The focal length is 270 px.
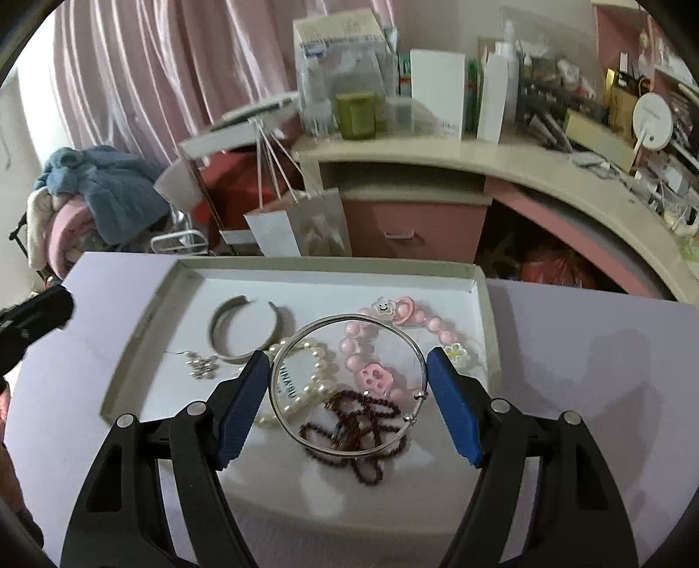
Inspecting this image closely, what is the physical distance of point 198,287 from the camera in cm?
25.3

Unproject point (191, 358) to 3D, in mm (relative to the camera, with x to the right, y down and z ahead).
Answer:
(-135, 63, 198)

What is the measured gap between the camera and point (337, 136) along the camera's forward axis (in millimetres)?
498

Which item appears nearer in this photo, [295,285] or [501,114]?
[295,285]

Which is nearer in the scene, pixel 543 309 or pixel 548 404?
pixel 548 404

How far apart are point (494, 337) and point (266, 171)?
48.3cm

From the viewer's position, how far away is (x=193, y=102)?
2.069 feet

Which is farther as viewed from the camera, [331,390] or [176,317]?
[176,317]

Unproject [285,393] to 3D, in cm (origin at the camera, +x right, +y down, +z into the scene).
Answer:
(-4.4, 7.6, 17.4)

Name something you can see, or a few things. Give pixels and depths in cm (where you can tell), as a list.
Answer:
- silver cuff (244, 332): 21.1 cm
- pearl bracelet (315, 350)
- dark red bead string (362, 419)
- wide thin silver bangle (350, 318)
- pink bead bracelet (350, 350)
- small charm (201, 364): 19.2 cm

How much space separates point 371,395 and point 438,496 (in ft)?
0.265

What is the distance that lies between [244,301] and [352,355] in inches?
4.43

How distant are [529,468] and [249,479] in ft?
0.600

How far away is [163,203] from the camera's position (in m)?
0.865

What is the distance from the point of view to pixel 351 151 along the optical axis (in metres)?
0.445

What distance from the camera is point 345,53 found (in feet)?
1.262

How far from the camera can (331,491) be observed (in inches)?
5.00

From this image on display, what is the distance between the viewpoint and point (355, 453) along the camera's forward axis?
4.95 inches
